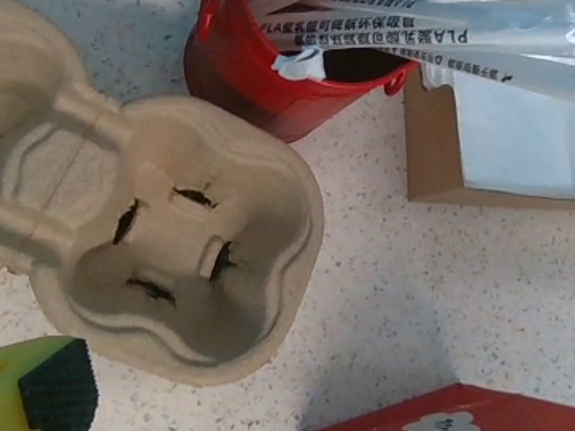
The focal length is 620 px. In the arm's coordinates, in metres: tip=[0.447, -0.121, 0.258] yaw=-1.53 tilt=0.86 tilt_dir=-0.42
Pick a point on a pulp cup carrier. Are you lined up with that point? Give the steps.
Pulp cup carrier: pixel (77, 193)
Going straight down, the gripper lands at: (161, 336)
Gap right in the image ≈ -0.036 m
Gap up in the image ≈ 0.052 m
Image right, in the arm's axes = (cos(yaw), sin(yaw)) = (cos(-1.53), sin(-1.53)) = (0.041, -0.999)
Image up, in the arm's axes = (-sin(yaw), cos(yaw)) = (0.999, 0.041)
Move = gap right × image right + gap up × image up = -0.036 × (0.041, -0.999) + 0.052 × (0.999, 0.041) = (0.050, 0.038) m
New position = tip + move = (0.447, -0.121) + (0.050, 0.038) = (0.497, -0.083) m
Length of the move = √(0.050² + 0.038²) = 0.063 m
Lined up (within 0.02 m)? 0.063 ≥ 0.02, so no
